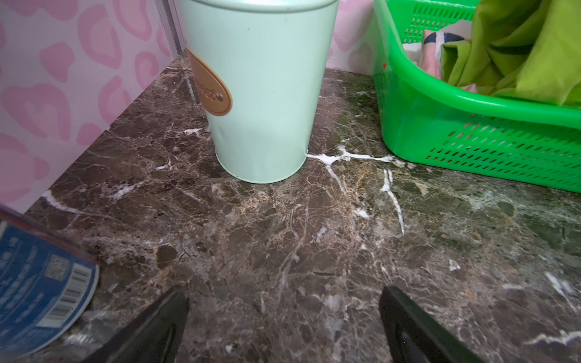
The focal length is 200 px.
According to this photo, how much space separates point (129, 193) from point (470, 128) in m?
0.311

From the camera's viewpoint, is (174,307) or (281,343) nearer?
(174,307)

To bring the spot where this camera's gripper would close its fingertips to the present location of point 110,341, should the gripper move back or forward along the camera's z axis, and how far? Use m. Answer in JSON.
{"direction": "back", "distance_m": 0.034}

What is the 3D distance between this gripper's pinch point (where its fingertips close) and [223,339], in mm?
75

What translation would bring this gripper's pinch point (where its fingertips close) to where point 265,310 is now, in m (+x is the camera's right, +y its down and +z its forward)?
(-0.015, 0.036, 0.050)

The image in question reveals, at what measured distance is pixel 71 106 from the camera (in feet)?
0.778

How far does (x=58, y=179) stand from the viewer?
196 millimetres

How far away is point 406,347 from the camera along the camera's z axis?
82 millimetres

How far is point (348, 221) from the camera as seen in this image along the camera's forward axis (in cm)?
18.8

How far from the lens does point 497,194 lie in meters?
0.216

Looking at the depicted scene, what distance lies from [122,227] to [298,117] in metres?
0.171

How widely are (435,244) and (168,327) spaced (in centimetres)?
20.6

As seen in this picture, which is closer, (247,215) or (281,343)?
(281,343)

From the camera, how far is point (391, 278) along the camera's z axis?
0.163 metres

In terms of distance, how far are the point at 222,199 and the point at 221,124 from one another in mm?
68

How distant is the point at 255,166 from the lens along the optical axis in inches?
7.31

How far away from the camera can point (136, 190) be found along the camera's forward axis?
0.638 feet

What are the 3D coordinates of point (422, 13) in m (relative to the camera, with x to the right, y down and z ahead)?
(0.194, -0.221, 0.286)

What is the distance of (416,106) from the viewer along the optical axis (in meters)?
0.176

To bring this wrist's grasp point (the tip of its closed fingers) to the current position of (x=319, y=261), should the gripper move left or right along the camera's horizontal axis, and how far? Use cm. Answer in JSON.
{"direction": "right", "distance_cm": 2.7}

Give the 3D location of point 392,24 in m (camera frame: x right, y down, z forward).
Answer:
(0.102, -0.141, 0.195)

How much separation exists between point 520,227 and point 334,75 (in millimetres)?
287

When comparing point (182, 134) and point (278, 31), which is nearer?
point (278, 31)

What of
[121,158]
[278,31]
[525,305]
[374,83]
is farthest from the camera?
[374,83]

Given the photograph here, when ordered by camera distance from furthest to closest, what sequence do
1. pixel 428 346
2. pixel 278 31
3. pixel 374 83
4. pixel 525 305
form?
pixel 374 83 > pixel 525 305 > pixel 278 31 > pixel 428 346

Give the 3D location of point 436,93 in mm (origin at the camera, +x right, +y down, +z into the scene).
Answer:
(108, -59, 146)

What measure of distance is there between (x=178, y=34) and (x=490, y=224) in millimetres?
497
